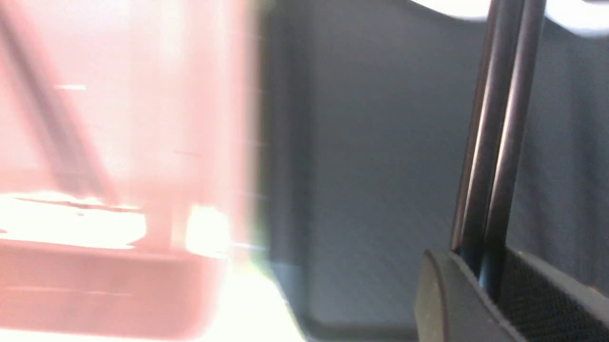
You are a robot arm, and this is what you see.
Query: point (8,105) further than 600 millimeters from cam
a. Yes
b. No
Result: b. No
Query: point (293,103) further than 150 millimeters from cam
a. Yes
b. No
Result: a. Yes
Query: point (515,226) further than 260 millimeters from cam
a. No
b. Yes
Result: b. Yes
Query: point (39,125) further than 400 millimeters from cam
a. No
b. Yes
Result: a. No
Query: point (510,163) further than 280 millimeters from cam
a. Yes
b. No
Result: b. No
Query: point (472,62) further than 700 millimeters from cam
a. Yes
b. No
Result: b. No
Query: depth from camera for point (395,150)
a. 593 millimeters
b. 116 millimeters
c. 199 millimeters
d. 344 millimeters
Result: d. 344 millimeters
